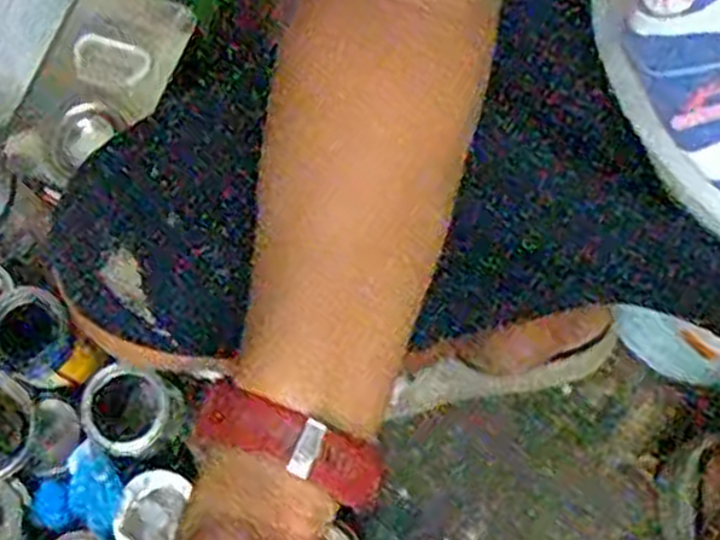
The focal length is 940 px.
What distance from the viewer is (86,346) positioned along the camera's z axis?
80.0 cm

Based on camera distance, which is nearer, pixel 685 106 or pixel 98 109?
pixel 685 106

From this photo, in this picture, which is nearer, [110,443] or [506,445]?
[110,443]

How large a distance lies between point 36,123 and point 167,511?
33.9 cm

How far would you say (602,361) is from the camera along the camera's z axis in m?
0.85

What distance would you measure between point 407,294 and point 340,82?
93mm

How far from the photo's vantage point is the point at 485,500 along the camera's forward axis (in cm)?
84.1

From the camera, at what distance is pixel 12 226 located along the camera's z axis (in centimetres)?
91.7

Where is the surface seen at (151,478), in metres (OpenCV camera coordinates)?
(-0.175, 0.175, 0.778)

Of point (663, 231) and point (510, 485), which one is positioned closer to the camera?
point (663, 231)

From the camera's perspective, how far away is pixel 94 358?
80.5 centimetres

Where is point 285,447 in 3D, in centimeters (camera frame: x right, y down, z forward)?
(-2.9, 6.9, 36.7)

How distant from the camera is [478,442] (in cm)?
85.3

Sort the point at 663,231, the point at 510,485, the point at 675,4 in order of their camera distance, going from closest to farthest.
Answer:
the point at 675,4
the point at 663,231
the point at 510,485

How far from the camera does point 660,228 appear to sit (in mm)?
558

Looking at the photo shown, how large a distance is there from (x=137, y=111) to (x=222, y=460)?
0.38 m

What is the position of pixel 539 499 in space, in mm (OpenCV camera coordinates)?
(152, 197, 840)

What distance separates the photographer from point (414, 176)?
1.320 feet

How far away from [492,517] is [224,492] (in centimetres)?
52.0

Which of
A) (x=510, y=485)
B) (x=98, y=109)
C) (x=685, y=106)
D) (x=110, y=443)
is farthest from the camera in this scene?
(x=510, y=485)

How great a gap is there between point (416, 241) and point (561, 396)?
48.9cm

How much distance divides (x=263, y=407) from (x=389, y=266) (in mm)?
79

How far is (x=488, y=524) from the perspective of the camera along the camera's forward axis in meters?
0.83
